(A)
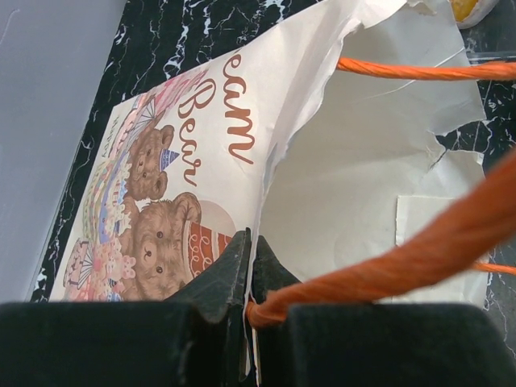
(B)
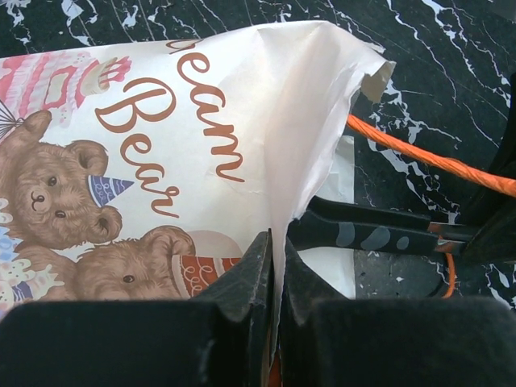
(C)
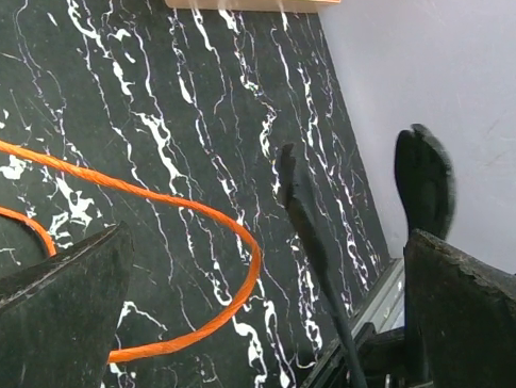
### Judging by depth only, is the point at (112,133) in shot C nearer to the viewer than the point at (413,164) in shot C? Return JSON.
{"value": false}

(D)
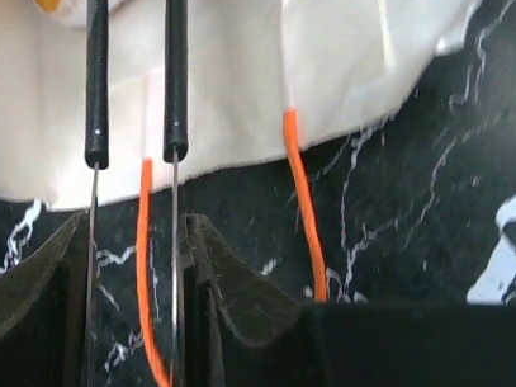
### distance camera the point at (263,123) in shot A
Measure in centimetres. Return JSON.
{"value_cm": 15.5}

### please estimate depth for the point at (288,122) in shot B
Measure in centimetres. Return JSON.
{"value_cm": 14.4}

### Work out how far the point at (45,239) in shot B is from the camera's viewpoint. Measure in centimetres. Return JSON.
{"value_cm": 18.1}

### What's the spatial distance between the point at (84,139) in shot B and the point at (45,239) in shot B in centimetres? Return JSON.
{"value_cm": 5.4}

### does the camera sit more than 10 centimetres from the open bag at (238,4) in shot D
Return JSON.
{"value": true}

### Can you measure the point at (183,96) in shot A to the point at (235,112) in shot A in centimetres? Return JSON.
{"value_cm": 4.6}

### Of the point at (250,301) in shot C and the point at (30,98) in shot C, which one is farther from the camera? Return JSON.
{"value": "point at (250,301) in shot C"}

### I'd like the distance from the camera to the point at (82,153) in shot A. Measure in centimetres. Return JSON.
{"value_cm": 45.1}

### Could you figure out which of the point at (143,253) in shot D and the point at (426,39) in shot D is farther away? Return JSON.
{"value": "point at (143,253) in shot D"}

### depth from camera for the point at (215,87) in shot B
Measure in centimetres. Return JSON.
{"value_cm": 15.9}

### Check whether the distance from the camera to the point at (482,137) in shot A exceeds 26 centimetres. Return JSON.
{"value": true}

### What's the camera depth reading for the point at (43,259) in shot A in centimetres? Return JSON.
{"value_cm": 40.5}

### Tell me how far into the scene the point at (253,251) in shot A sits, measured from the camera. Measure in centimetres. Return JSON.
{"value_cm": 11.5}

